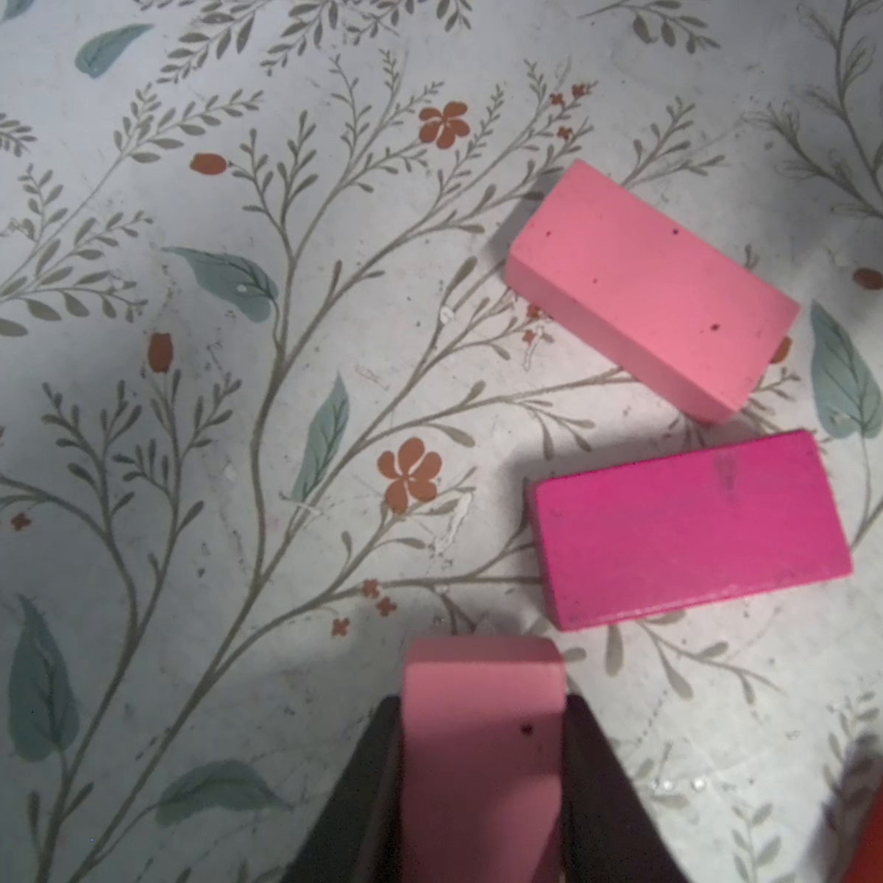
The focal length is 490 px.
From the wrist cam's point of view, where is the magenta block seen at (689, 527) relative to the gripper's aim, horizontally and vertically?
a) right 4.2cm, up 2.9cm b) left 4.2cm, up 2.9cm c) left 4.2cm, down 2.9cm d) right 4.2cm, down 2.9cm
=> a)
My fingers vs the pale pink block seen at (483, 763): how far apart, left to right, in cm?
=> Right 0.1cm.
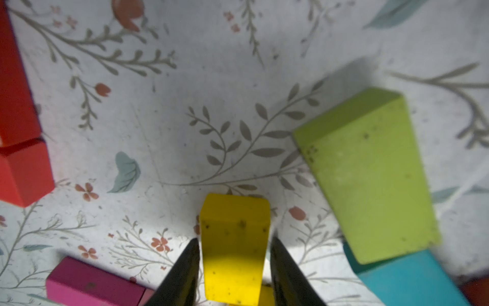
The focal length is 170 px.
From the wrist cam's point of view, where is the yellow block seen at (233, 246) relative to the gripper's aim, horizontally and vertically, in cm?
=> Left 0.2cm, up 1.8cm.
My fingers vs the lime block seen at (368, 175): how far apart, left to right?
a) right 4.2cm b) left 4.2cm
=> a)
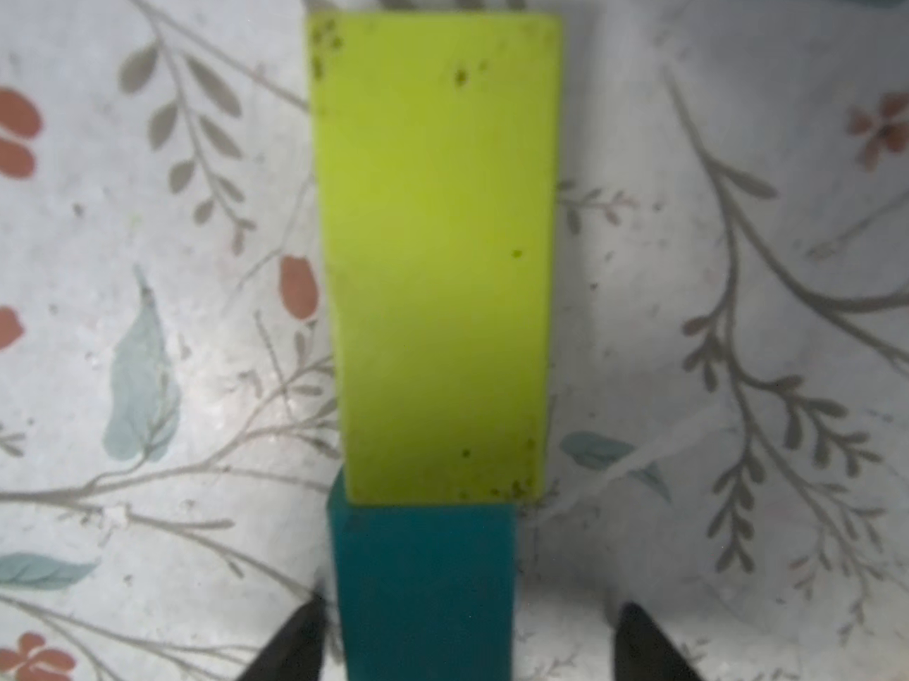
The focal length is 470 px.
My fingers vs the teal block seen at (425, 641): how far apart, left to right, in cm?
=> Left 0.8cm.
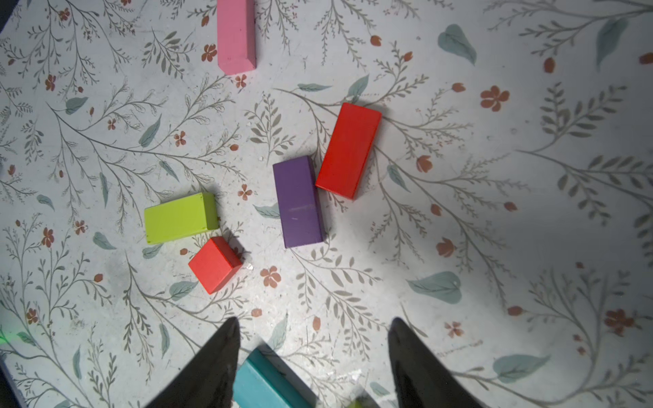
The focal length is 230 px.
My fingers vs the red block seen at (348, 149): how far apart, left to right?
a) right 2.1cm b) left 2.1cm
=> a)
